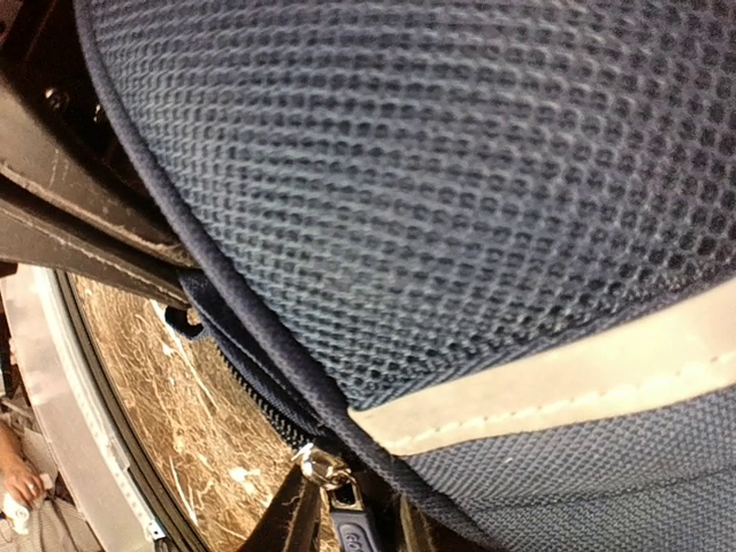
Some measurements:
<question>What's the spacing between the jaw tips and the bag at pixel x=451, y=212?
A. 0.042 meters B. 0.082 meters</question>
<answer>B. 0.082 meters</answer>
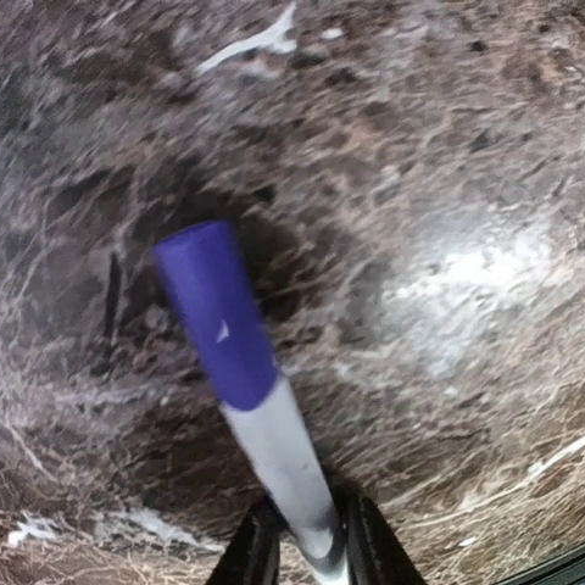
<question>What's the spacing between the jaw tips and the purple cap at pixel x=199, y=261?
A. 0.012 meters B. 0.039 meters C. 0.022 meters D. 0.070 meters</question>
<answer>D. 0.070 meters</answer>
